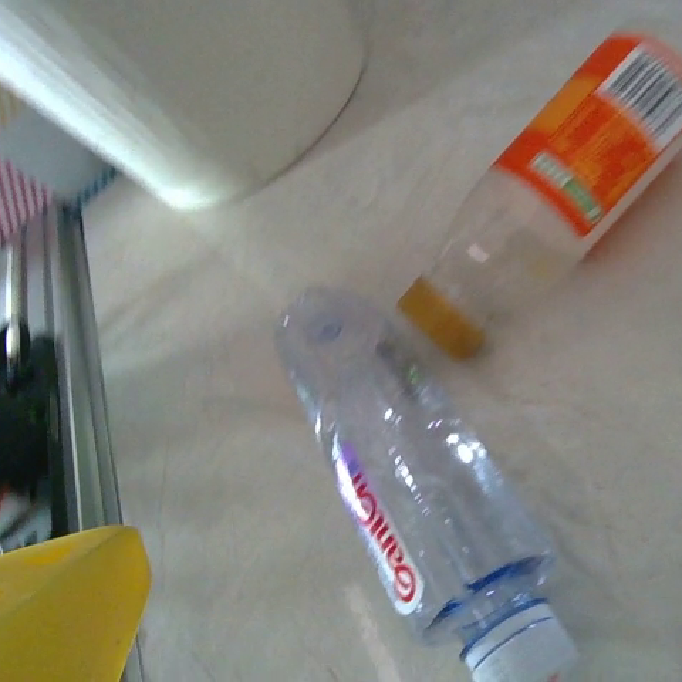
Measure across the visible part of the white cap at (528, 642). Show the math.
Physical size: about 3.0 cm
Edge pixels: (476, 642), (571, 642)
Apparent size = 571 - 476 = 95 px
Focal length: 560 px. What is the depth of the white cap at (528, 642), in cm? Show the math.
Distance = focal length * physical size / apparent size = 560 * 3.0 / 95 = 17.7 cm
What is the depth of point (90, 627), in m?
0.079
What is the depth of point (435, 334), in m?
0.239
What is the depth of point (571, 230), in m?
0.227
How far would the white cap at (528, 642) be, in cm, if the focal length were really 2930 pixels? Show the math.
Distance = focal length * physical size / apparent size = 2930 * 3.0 / 95 = 92.5 cm
